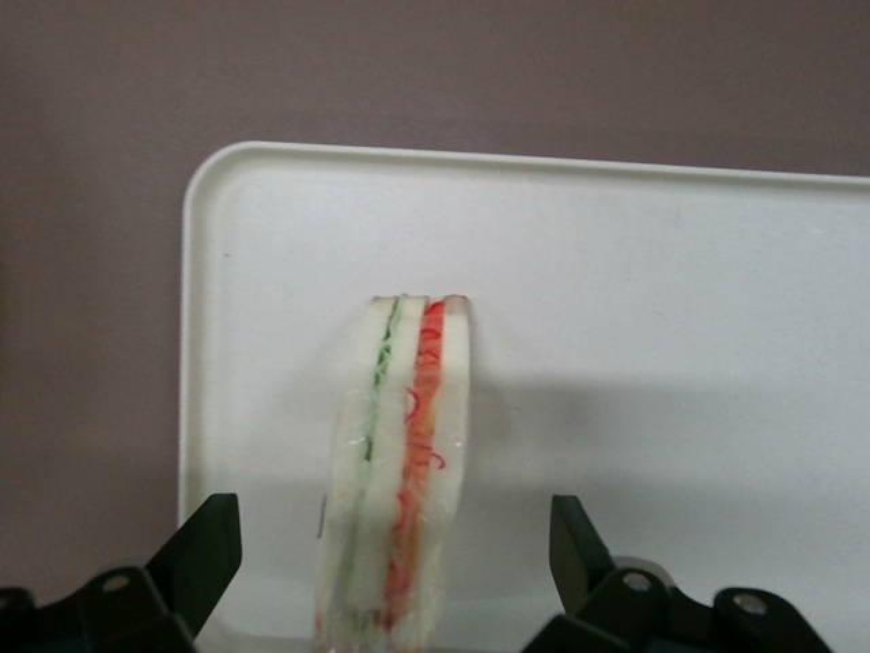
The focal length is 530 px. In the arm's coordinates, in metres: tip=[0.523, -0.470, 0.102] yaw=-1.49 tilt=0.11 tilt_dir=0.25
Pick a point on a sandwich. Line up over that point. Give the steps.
Sandwich: pixel (403, 464)
Spot straight below the gripper: (403, 486)
Error right in the image ≈ -0.001 m
Error up in the image ≈ 0.005 m
Image right, in the arm's axes = (cos(yaw), sin(yaw)) = (cos(-1.49), sin(-1.49)) = (0.081, -0.997)
Image up, in the arm's axes = (-sin(yaw), cos(yaw)) = (0.997, 0.081)
Move = error right * image right + error up * image up = -0.001 * (0.081, -0.997) + 0.005 * (0.997, 0.081) = (0.005, 0.001) m
Goal = tip + move = (0.523, -0.470) + (0.005, 0.001) = (0.528, -0.469) m
Distance to move = sqrt(0.005^2 + 0.001^2) = 0.005 m
Lined up to begin with (within 0.02 m)? 0.005 < 0.02, so yes
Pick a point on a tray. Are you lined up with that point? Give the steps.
Tray: pixel (653, 301)
Spot straight below the gripper: (403, 486)
Error right in the image ≈ 0.114 m
Error up in the image ≈ 0.062 m
Image right, in the arm's axes = (cos(yaw), sin(yaw)) = (cos(-1.49), sin(-1.49)) = (0.081, -0.997)
Image up, in the arm's axes = (-sin(yaw), cos(yaw)) = (0.997, 0.081)
Move = error right * image right + error up * image up = 0.114 * (0.081, -0.997) + 0.062 * (0.997, 0.081) = (0.071, -0.109) m
Goal = tip + move = (0.523, -0.470) + (0.071, -0.109) = (0.594, -0.579) m
Distance to move = sqrt(0.071^2 + (-0.109)^2) = 0.130 m
Lined up (within 0.02 m)? 0.130 >= 0.02, so no
